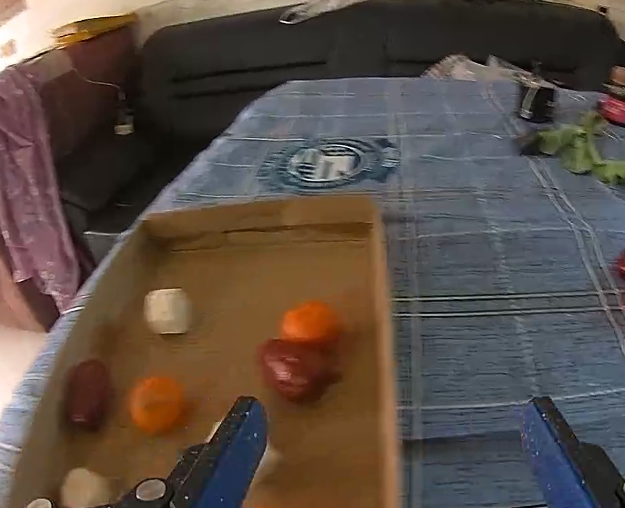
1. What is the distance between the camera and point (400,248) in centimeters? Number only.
33.2
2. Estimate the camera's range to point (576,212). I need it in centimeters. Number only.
33.7
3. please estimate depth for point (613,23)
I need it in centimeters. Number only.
112.3
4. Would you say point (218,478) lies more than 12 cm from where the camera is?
No
